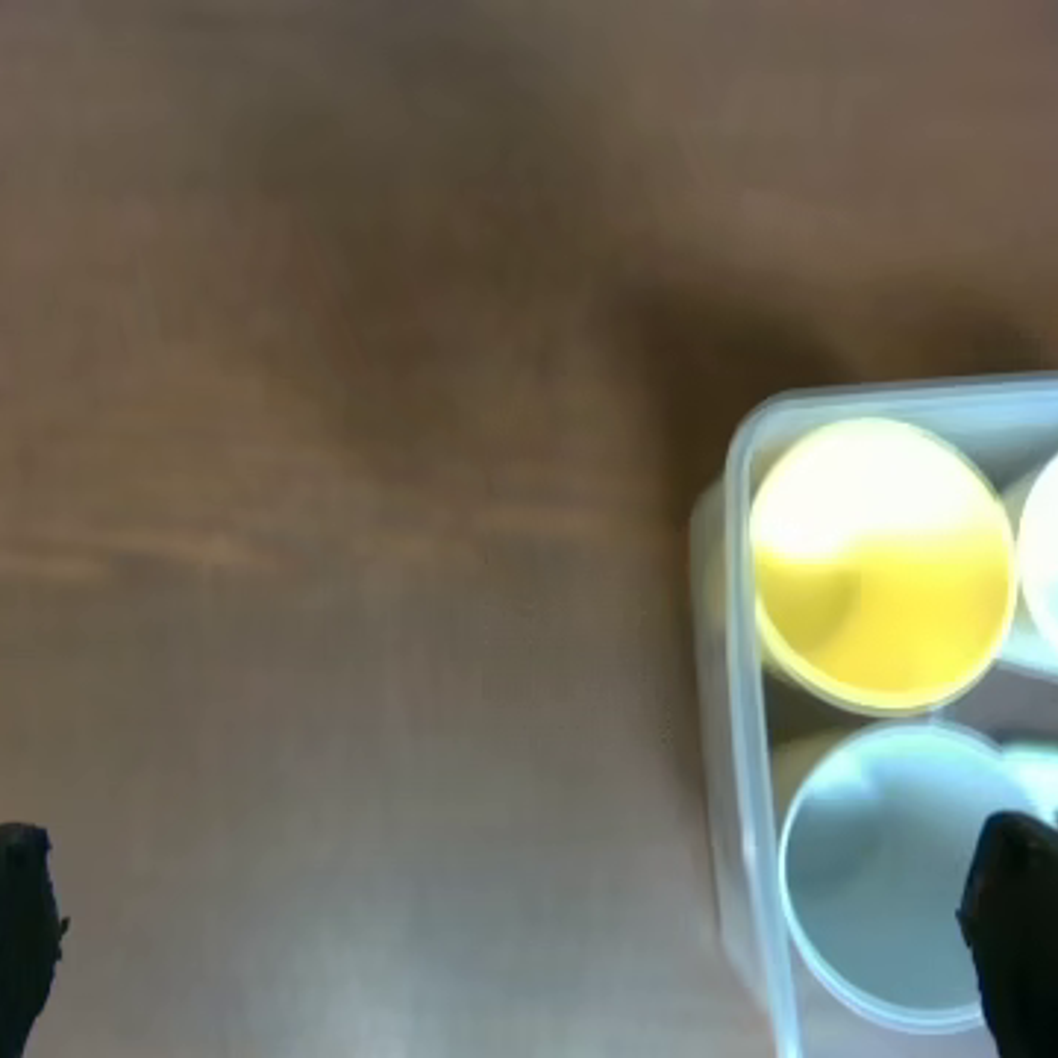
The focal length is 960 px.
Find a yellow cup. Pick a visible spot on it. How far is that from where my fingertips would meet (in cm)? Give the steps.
Where the fingertips would meet: pixel (492, 885), depth: about 9.5 cm
Yellow cup: pixel (880, 533), depth: about 29.2 cm
Ahead = object depth - fingertip depth = 29.2 - 9.5 = 19.7 cm
Right of the fingertips: about 11.6 cm
Down from the fingertips: about -3.8 cm
Straight-line distance = sqrt(ahead^2 + right^2 + down^2) = sqrt(19.7^2 + 11.6^2 + (-3.8)^2) = 23.2 cm
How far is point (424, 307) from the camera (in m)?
0.35
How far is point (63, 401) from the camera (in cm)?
34.4
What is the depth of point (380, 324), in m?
0.35
